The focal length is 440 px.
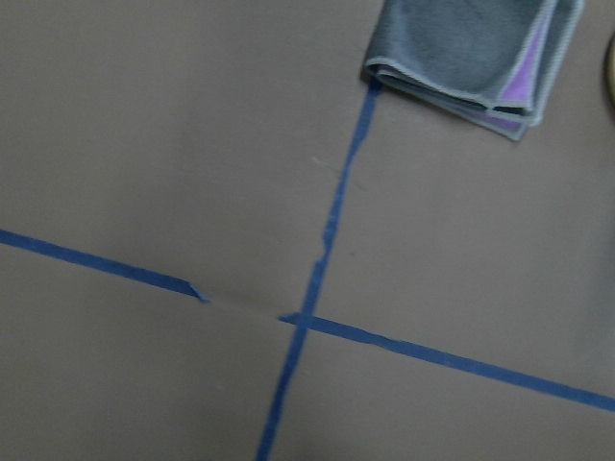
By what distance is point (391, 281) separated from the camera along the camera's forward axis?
333mm

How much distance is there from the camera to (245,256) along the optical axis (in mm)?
333

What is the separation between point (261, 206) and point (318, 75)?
10.8 cm

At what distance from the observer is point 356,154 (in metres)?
0.336

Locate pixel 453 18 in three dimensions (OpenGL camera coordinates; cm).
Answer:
(10.5, 15.3, -32.3)

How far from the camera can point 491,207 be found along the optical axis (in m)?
0.337

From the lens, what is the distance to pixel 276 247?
1.094ft

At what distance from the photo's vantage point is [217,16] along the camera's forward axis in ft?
1.107

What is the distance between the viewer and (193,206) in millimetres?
333

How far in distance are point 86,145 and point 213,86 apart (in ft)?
0.345

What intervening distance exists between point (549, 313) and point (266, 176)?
0.777ft

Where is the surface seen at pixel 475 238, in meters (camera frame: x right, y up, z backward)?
(0.126, -0.007, -0.336)

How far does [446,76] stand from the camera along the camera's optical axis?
32.2cm

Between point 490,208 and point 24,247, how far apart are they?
0.350 m

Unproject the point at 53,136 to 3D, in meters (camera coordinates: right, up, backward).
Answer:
(-0.191, 0.069, -0.333)

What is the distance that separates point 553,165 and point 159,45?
31.3 cm

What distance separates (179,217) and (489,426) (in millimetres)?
280

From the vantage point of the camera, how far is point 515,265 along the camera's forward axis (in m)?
0.336
